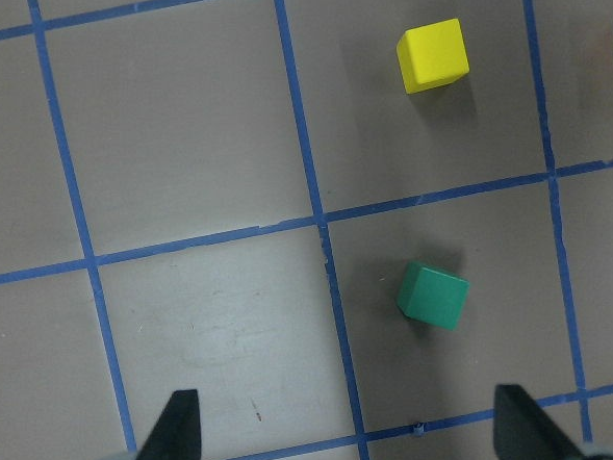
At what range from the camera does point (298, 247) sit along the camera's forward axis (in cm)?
49.5

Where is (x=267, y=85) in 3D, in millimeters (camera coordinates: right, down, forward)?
(-38, -144, 480)

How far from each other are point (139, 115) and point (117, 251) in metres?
0.140

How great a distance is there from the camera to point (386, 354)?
0.507 m

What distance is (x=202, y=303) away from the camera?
49.9 cm

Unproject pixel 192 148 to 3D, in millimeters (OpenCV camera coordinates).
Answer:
(-115, -82, 485)

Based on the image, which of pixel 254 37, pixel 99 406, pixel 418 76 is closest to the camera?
pixel 418 76

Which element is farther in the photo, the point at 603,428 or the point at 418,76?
the point at 603,428

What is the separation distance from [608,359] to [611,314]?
48mm

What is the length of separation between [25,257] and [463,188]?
45.2 centimetres

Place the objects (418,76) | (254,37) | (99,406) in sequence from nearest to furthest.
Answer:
(418,76) → (254,37) → (99,406)

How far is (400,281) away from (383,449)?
0.181 m

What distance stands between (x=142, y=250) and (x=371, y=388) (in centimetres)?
27.8

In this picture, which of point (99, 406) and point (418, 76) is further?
point (99, 406)

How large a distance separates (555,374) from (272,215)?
1.124ft

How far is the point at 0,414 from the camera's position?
1.660 feet

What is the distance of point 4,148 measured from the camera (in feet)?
1.579

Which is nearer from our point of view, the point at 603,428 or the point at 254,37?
the point at 254,37

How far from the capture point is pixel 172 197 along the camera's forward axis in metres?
0.489

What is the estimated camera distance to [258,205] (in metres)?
0.491

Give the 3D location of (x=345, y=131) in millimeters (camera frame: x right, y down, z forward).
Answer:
(39, -99, 486)

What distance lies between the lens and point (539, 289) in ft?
1.653

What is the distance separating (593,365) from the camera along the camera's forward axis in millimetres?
512
